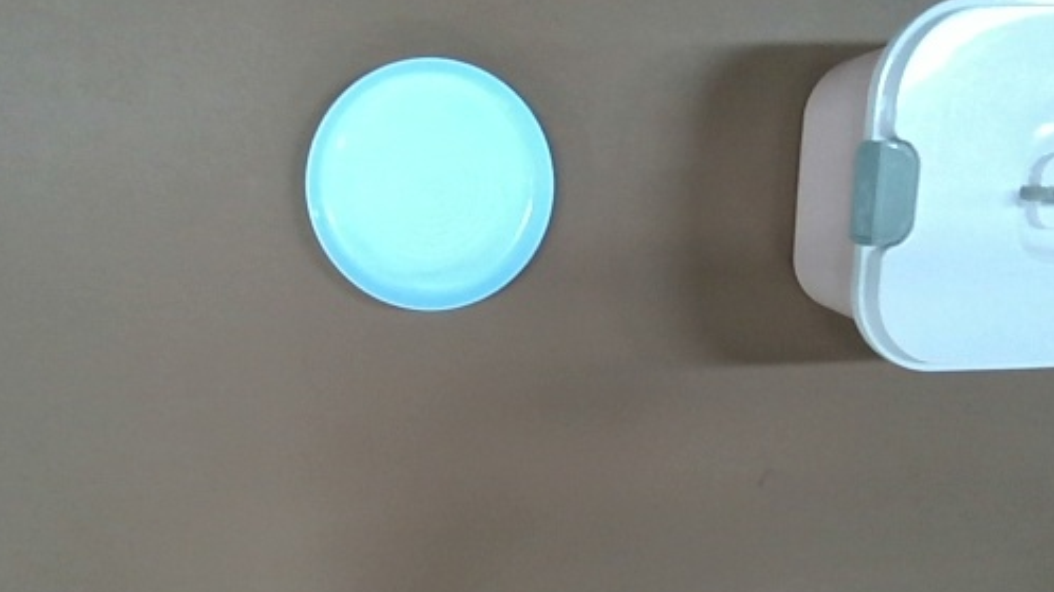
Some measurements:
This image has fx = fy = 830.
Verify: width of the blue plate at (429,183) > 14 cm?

yes

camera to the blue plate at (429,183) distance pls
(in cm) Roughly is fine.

63 cm.

